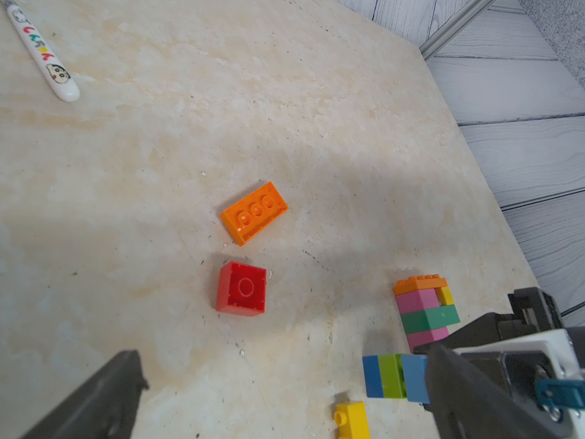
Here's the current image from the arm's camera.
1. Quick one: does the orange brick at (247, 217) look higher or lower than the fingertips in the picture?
Higher.
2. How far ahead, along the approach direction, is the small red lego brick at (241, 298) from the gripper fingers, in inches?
Approx. 4.0in.
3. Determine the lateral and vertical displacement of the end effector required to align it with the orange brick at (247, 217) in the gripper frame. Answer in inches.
Left: 1.0in, down: 2.2in.
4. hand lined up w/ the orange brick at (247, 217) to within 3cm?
No.
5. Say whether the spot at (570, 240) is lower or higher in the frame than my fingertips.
Higher.
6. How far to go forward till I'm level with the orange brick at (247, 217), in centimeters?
Approx. 16.4cm.
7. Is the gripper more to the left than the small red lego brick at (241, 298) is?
No.
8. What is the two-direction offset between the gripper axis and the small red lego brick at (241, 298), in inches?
Left: 1.0in, down: 3.2in.
